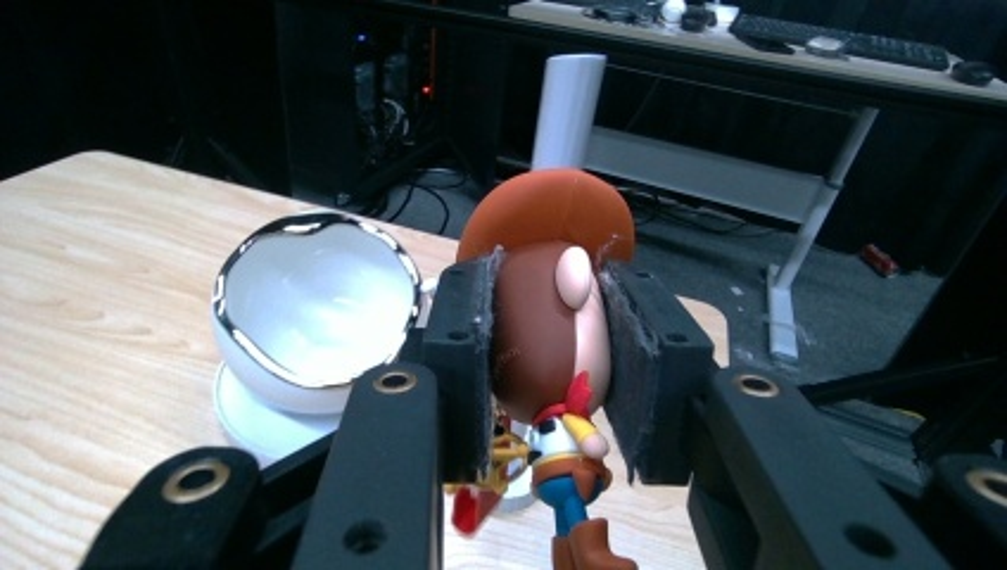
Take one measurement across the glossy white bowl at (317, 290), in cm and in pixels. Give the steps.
Real size ≈ 12.8 cm
Edge pixels: (239, 380), (385, 233)
Apparent size = √((385 − 239)² + (380 − 233)²) = 207 px
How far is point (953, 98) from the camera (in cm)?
83.6
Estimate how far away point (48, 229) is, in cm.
51.5
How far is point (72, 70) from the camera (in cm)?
121.8
